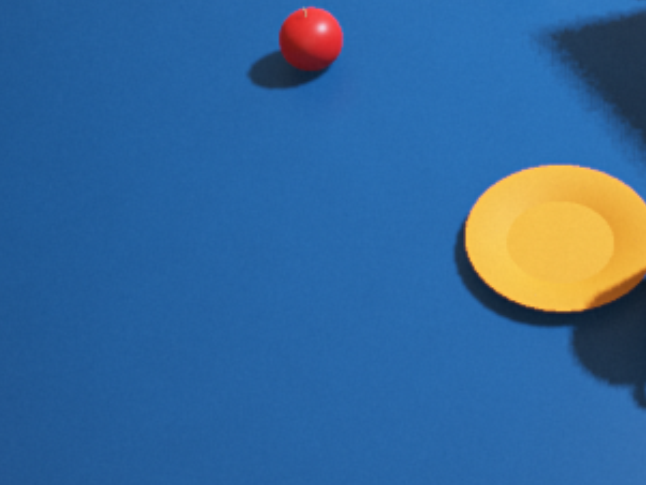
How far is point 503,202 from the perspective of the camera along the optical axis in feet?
3.039

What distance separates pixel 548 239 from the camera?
898mm

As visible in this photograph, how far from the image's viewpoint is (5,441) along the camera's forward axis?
0.866 meters

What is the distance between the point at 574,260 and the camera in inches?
34.57

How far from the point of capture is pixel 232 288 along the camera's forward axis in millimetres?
930

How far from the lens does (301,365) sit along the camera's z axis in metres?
0.862

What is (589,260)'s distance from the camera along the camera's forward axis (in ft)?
2.871

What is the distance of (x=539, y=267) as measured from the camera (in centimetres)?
88.0

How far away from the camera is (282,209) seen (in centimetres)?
98.4
